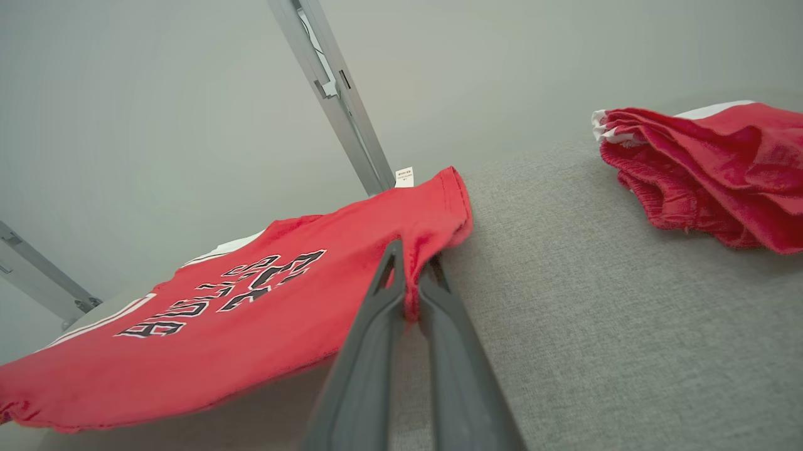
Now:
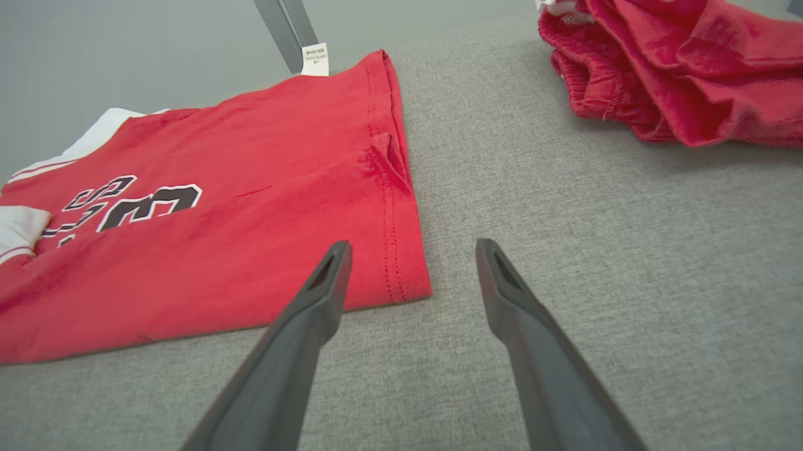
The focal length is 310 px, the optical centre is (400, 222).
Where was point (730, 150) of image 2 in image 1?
out of view
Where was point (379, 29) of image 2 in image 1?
[441, 153]
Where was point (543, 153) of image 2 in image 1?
[632, 264]
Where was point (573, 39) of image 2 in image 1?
[636, 160]
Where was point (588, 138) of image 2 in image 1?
[674, 247]
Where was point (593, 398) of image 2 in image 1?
on the gripper
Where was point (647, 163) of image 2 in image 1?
[741, 269]
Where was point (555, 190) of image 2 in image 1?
[655, 301]
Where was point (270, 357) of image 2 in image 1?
on the gripper
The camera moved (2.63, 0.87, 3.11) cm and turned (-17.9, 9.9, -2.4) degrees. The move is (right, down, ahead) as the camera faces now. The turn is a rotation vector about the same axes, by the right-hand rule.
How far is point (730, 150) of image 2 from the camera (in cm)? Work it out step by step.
Match in image 1: out of view, so can't triangulate
Estimated depth ≈ 15.2 cm
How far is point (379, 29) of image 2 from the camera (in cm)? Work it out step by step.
Match in image 1: (441, 153)
Lens distortion: small
Without the rotation = (441, 153) rotated by (17.9, -9.9, 2.4) degrees = (394, 42)
Shift in x = 394 − 379 = 15 px
Pixels from centre = 394 − 400 = -6 px
Depth = (focal length × move right − pixels from centre × move ahead) ÷ shift = (310 × 2.63 − (-6) × 3.11) ÷ 15 = (815.3 − (-18.66)) ÷ 15 = 833.96 ÷ 15 = 55.6 cm
